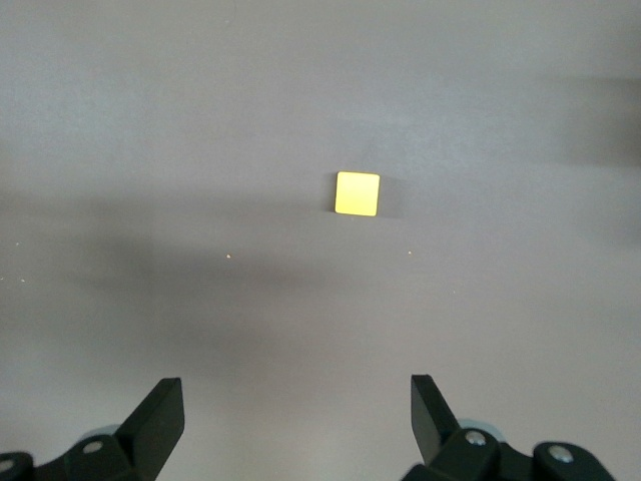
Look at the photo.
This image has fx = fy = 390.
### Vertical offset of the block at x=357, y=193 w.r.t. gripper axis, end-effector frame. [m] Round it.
Up by 0.08 meters.

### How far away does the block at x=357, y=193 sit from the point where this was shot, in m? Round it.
0.46 meters.

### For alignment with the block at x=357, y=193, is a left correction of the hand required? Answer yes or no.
No.

